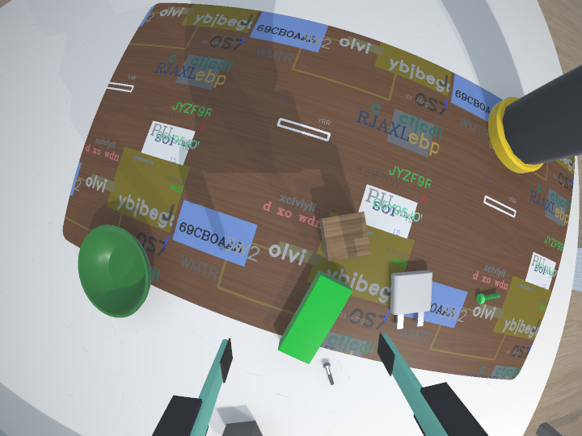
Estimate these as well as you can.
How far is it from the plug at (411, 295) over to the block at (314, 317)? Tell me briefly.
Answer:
Roughly 9.3 centimeters.
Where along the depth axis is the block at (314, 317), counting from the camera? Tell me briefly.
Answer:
Somewhere near 23.7 centimeters.
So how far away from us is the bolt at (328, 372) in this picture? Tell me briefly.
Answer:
It's roughly 25.4 centimeters from the lens.
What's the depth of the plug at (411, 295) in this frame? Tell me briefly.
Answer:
24.3 centimeters or so.
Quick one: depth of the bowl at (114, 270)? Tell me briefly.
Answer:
Around 26.4 centimeters.
